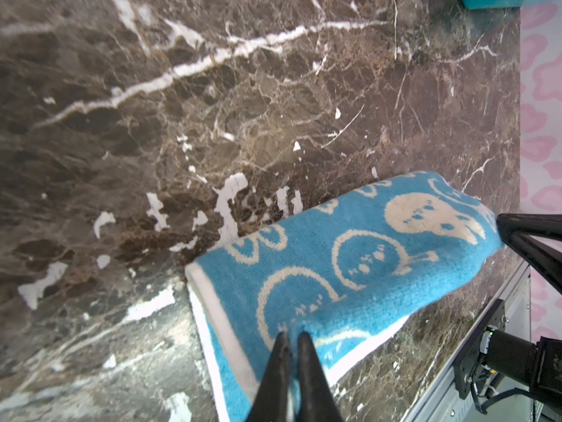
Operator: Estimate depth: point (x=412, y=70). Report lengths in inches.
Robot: 10.0 inches.
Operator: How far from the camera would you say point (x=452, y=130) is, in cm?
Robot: The depth is 31.0 centimeters.
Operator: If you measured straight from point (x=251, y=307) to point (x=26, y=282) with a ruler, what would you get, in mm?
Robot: My estimate is 102 millimeters.
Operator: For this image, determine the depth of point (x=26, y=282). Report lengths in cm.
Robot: Close to 11.3 centimeters.
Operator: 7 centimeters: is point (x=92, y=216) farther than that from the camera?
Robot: yes
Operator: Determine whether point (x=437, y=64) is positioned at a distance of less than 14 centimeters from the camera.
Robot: no
